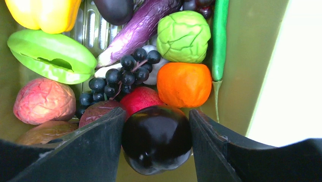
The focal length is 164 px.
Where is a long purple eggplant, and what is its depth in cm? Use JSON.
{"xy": [141, 26], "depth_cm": 21.1}
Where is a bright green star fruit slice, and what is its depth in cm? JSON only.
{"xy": [51, 57], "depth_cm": 18.6}
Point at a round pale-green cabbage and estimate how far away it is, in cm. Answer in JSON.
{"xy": [184, 36], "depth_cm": 18.3}
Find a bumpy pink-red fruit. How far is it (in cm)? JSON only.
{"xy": [43, 101], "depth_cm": 18.4}
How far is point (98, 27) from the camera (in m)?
0.24
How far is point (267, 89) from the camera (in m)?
0.16
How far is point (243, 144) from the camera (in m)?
0.07
